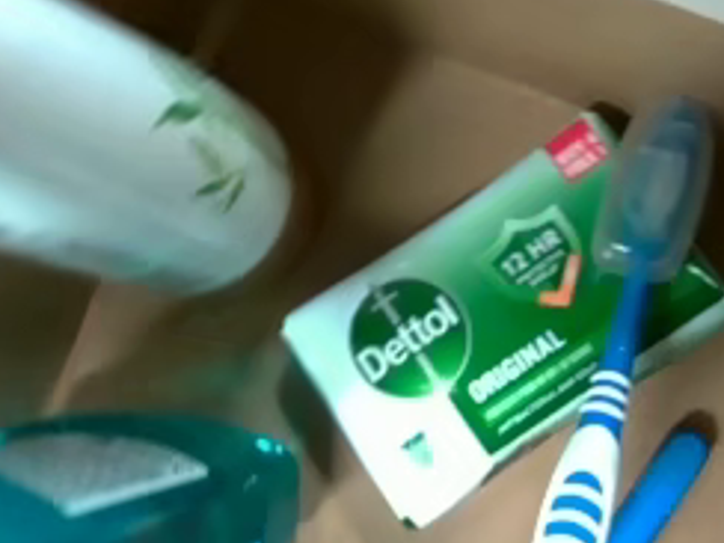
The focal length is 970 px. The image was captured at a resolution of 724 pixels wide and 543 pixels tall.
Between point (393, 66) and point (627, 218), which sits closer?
point (627, 218)

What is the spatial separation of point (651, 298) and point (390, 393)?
0.200 ft

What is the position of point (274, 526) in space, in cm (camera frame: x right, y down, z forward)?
(-2.1, 6.1, 23.1)

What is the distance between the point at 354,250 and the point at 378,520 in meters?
0.069

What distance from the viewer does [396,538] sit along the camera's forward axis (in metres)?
0.241

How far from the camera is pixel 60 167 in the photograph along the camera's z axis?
141 mm

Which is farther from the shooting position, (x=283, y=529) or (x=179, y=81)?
(x=283, y=529)

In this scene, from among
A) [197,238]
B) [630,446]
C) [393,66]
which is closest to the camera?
[197,238]

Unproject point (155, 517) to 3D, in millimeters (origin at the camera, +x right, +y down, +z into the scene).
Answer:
(-38, 46, 182)

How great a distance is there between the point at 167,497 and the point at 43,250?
0.186ft

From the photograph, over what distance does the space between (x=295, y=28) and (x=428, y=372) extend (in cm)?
10.3

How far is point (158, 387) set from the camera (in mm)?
262

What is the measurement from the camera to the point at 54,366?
0.267m

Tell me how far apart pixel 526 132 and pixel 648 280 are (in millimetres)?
58

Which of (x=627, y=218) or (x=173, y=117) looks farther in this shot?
(x=627, y=218)

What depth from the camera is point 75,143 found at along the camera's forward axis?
14.1cm

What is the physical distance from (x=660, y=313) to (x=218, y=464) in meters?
0.104

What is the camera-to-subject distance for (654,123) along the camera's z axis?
0.644 ft

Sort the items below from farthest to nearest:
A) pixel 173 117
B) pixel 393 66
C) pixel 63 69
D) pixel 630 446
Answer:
pixel 393 66
pixel 630 446
pixel 173 117
pixel 63 69

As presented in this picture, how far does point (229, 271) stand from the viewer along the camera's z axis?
21.6cm

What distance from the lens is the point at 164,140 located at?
0.540 ft

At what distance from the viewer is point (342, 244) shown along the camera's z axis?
0.824ft

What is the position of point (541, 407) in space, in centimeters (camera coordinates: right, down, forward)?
(3.9, 3.0, 20.8)
